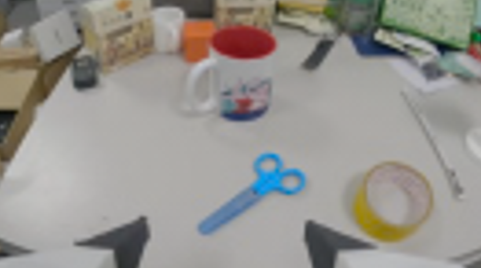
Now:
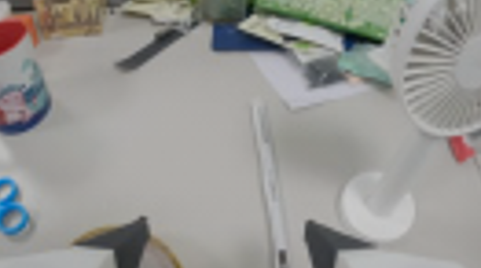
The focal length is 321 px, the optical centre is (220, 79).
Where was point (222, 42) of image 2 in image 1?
[364, 49]
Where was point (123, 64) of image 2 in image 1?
[305, 65]
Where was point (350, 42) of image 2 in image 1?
[442, 50]
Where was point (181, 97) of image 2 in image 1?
[359, 88]
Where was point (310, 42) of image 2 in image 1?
[420, 49]
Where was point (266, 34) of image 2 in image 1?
[393, 44]
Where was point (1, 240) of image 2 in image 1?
[286, 200]
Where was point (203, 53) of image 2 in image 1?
[353, 57]
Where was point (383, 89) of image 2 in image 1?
[465, 81]
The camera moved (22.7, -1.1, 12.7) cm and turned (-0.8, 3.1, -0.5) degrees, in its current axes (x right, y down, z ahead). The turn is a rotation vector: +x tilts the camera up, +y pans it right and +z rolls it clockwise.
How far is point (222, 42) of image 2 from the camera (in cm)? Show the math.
Same point in image 1: (364, 49)
Lens distortion: too large to triangulate
Depth ≈ 42.2 cm
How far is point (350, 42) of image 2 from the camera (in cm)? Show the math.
Same point in image 1: (442, 50)
Lens distortion: too large to triangulate
Depth ≈ 42.2 cm
